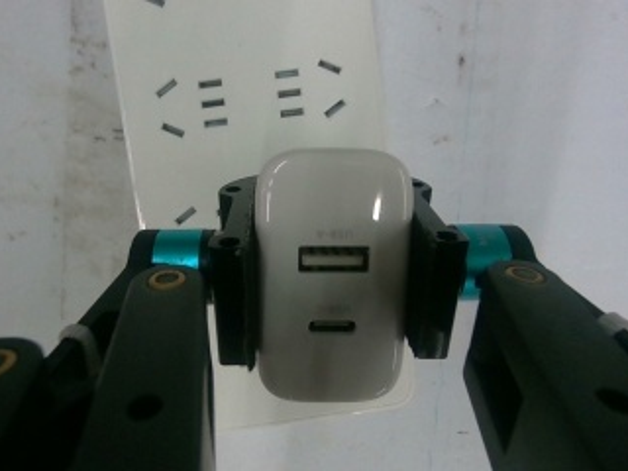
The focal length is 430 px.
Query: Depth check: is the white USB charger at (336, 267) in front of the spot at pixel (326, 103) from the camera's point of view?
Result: yes
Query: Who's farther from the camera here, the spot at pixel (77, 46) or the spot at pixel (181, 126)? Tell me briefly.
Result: The spot at pixel (77, 46) is more distant.
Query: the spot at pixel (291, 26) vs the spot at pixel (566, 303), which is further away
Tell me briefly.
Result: The spot at pixel (291, 26), by depth.
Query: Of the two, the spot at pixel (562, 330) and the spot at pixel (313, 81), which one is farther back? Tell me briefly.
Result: The spot at pixel (313, 81) is more distant.
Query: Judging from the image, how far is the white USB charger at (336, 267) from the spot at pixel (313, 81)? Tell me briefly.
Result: 7.2 centimetres
